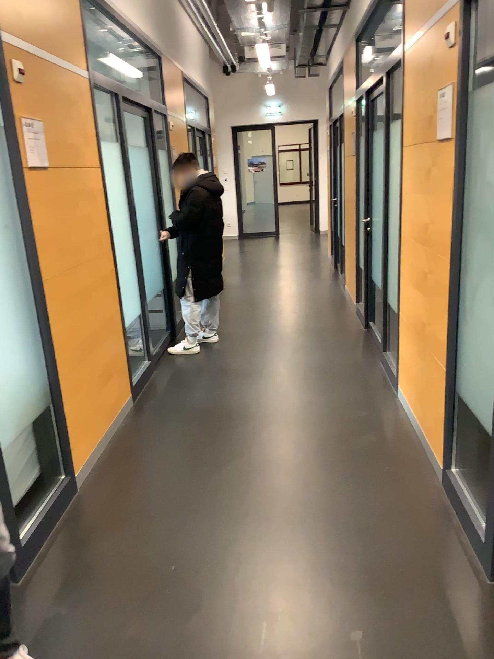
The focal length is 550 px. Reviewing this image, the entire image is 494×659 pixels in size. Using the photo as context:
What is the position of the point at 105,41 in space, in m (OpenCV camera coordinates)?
(-0.91, -1.83, 3.56)

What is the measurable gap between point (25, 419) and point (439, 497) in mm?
1855

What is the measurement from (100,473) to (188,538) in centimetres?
78

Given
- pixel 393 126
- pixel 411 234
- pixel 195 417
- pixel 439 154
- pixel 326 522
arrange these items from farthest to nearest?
pixel 393 126, pixel 195 417, pixel 411 234, pixel 439 154, pixel 326 522

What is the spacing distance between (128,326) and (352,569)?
8.14ft

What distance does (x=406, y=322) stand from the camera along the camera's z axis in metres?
3.29

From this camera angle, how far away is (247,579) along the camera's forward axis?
2.07 m

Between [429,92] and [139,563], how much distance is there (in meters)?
2.52

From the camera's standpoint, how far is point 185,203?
186 inches

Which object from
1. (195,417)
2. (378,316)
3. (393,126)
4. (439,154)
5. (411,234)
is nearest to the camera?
(439,154)

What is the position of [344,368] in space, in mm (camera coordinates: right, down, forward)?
(759, 352, 4199)

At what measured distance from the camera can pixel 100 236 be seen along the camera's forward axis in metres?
3.28

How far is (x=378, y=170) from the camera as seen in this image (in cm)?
460

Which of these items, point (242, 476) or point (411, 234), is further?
point (411, 234)

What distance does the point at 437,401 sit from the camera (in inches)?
101

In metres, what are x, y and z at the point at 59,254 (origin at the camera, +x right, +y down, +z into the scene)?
(-0.90, -0.33, 2.65)

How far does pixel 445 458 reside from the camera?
2590mm

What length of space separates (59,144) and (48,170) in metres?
0.20

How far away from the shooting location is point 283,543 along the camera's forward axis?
7.41 feet

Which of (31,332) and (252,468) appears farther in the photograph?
(252,468)

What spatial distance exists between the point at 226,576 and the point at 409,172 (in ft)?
7.49

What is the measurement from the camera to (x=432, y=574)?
6.72ft

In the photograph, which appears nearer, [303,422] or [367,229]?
[303,422]
